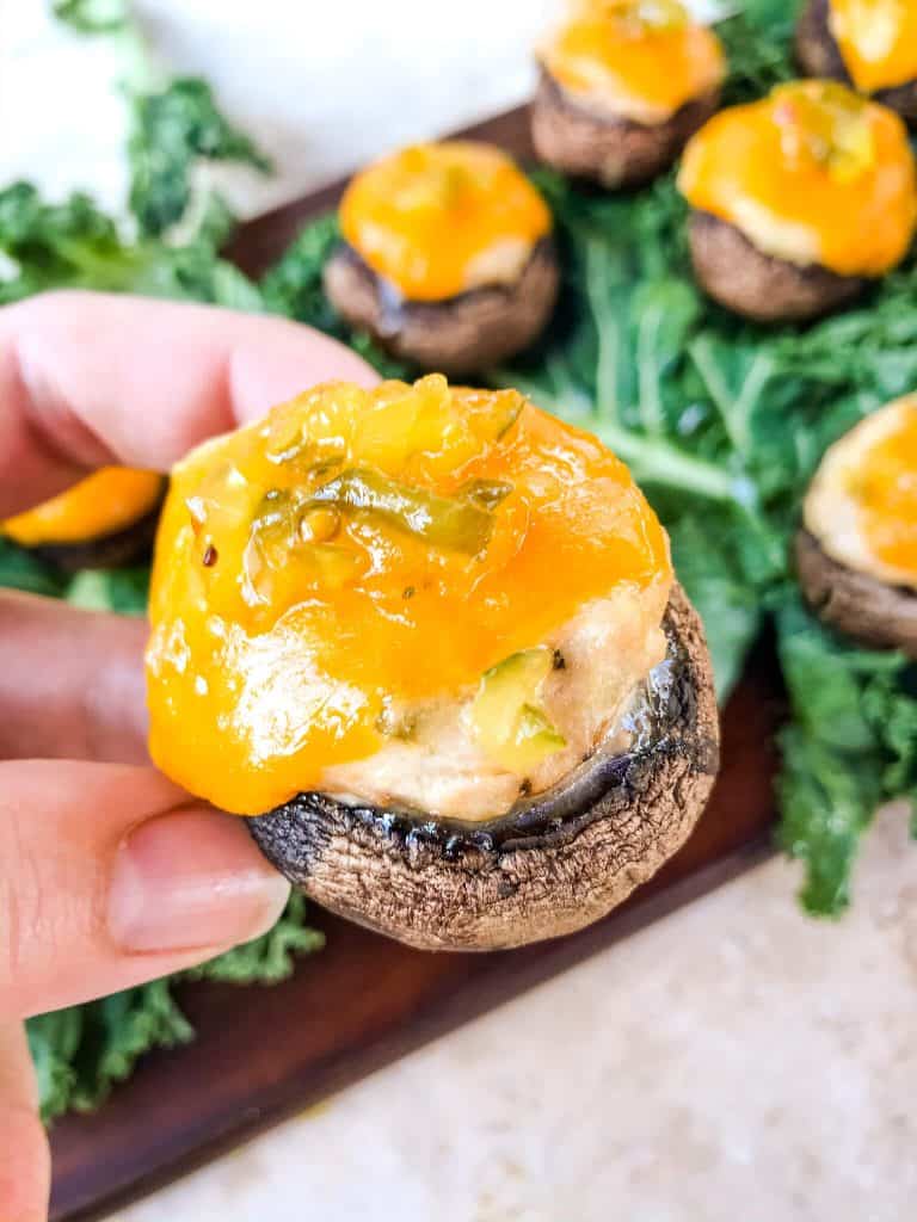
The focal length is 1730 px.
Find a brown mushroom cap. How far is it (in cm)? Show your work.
Position in the image: (524, 843)
Edges: (322, 905), (715, 754)
Apparent size = √((715 − 322)² + (905 − 754)²) = 421 px
Physical size ≈ 3.7 cm
Depth = focal length × physical size ÷ apparent size = 1730 × 3.7 ÷ 421 = 15.2 cm
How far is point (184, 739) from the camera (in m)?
0.15
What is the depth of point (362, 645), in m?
0.14
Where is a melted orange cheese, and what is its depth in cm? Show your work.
Position in the image: (370, 576)
Edges: (151, 691), (609, 452)
Apparent size = √((609 − 151)² + (691 − 452)²) = 517 px
Physical size ≈ 4.2 cm
Depth = focal length × physical size ÷ apparent size = 1730 × 4.2 ÷ 517 = 14.1 cm
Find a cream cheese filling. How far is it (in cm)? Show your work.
Position in the image: (566, 702)
Edges: (354, 804), (664, 635)
Apparent size = √((664 − 354)² + (804 − 635)²) = 353 px
Physical size ≈ 2.9 cm
Depth = focal length × physical size ÷ apparent size = 1730 × 2.9 ÷ 353 = 14.2 cm
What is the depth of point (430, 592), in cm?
13.7
